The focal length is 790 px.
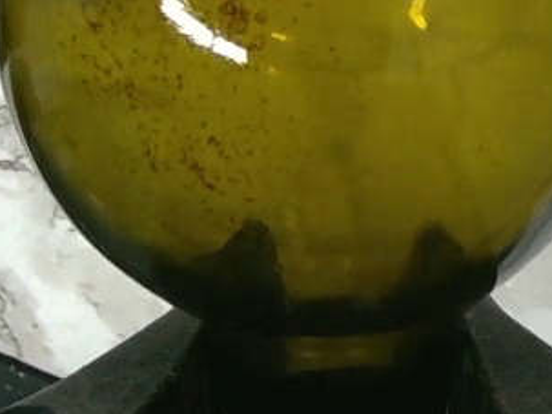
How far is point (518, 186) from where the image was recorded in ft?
0.28

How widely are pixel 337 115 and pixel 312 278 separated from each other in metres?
0.02

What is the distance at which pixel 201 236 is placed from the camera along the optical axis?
0.284 ft

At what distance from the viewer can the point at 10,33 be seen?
92 mm

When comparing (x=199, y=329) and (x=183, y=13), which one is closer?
(x=183, y=13)

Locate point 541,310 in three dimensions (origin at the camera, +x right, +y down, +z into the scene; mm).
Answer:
(103, 40, 297)

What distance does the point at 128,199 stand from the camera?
0.09 m

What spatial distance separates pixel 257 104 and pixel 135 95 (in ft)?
0.04

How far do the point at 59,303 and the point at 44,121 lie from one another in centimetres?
27.0

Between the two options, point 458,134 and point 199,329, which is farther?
point 199,329

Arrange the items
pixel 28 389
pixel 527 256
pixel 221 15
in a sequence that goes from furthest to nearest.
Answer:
pixel 28 389
pixel 527 256
pixel 221 15

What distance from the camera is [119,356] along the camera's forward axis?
0.323 feet

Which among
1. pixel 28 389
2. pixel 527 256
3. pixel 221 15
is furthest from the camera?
pixel 28 389

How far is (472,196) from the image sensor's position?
83 mm

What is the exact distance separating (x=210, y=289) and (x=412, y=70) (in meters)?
0.04

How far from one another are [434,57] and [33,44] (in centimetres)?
4.4

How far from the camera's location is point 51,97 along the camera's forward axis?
8.9cm

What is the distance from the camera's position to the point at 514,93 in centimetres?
8.0

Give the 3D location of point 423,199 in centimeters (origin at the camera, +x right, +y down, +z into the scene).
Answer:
(1.6, -0.1, 8.2)

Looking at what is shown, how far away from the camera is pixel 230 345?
104 mm

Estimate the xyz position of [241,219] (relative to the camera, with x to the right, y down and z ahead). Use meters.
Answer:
(-0.003, 0.001, 0.084)

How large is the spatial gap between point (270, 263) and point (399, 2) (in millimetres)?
31
